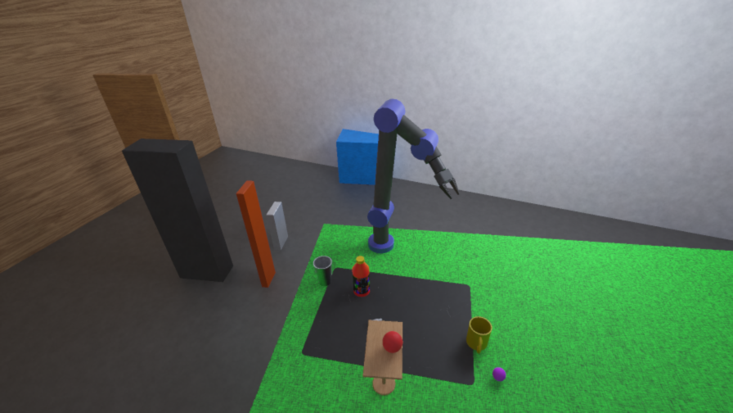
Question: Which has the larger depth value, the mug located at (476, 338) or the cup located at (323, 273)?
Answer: the cup

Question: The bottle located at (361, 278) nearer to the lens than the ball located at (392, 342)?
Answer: no

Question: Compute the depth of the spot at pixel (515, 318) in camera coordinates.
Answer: around 1.30 metres

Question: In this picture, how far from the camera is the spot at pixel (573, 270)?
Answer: around 1.49 metres

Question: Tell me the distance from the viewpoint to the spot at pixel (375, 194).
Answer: around 1.47 metres

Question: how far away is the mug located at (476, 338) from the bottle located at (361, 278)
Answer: around 0.45 metres

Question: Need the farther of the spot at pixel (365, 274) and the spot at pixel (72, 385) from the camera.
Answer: the spot at pixel (72, 385)

